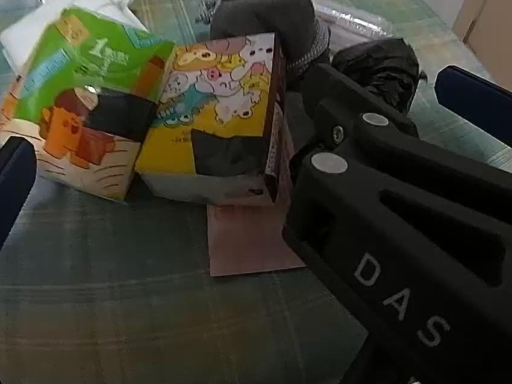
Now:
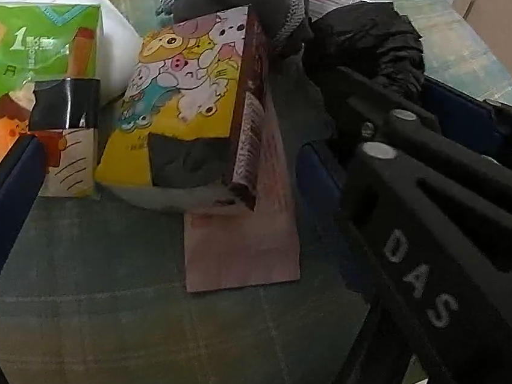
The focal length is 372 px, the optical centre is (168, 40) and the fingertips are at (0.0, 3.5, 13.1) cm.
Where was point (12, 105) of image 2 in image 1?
[74, 100]
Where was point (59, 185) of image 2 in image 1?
[96, 183]
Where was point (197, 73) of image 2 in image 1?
[230, 84]
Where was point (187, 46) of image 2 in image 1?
[220, 61]
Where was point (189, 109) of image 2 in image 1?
[225, 112]
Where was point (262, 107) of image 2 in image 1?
[283, 117]
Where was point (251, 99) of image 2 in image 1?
[278, 108]
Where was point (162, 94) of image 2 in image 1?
[201, 98]
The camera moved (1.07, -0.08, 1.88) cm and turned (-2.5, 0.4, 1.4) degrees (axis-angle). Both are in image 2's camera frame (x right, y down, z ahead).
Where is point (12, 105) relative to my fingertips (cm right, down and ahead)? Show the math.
Match in image 1: (74, 100)
Lens distortion: too large to triangulate
Estimated depth ≈ 12.1 cm
Right of the camera ≈ -5.5 cm
Down from the camera ≈ 2.3 cm
Offset = (right, down, depth) − fingertips = (-5.5, 2.3, 12.1) − (0.0, 3.5, 13.1) = (-5.5, -1.2, -1.0) cm
Is that point where the fingertips would close? no
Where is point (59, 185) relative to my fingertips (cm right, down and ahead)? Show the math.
Match in image 1: (96, 183)
Lens distortion: too large to triangulate
Estimated depth ≈ 11.2 cm
Right of the camera ≈ -3.6 cm
Down from the camera ≈ 4.8 cm
Offset = (right, down, depth) − fingertips = (-3.6, 4.8, 11.2) − (0.0, 3.5, 13.1) = (-3.6, 1.3, -1.9) cm
Is that point where the fingertips would close? maybe
